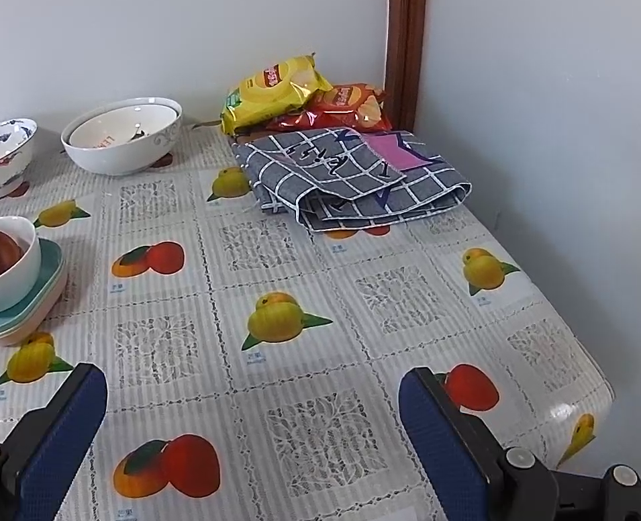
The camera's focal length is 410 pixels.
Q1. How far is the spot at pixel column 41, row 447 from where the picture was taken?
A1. It's 66 mm away.

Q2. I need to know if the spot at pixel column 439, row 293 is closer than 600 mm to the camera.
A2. Yes

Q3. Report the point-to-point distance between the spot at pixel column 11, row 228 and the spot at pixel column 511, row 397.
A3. 539 mm or so.

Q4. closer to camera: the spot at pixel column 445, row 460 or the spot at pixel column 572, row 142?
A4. Should be the spot at pixel column 445, row 460.

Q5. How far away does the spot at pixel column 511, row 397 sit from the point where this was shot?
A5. 337 mm.

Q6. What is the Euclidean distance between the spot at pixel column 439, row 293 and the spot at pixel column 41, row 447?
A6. roughly 408 mm

